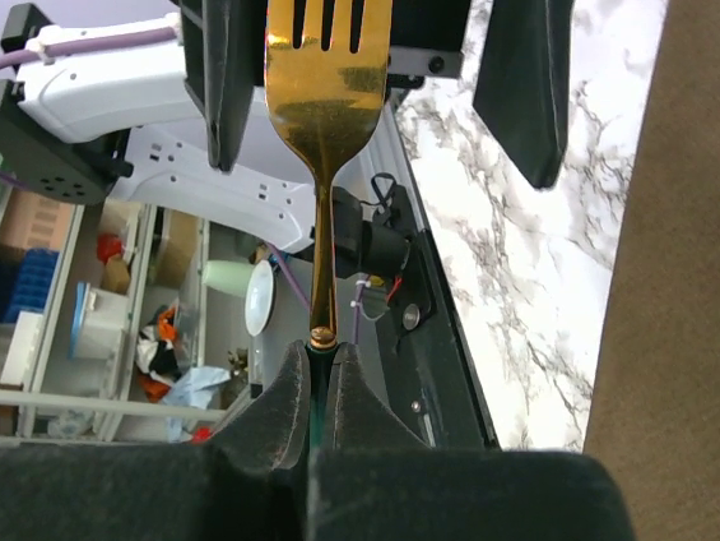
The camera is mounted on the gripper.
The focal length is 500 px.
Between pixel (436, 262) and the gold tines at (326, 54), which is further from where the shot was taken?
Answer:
Pixel (436, 262)
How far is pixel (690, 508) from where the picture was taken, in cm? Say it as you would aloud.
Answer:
Thirty centimetres
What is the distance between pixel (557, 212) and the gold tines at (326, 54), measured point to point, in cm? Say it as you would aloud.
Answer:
Thirty-seven centimetres
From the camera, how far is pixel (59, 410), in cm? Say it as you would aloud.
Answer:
Two hundred seven centimetres
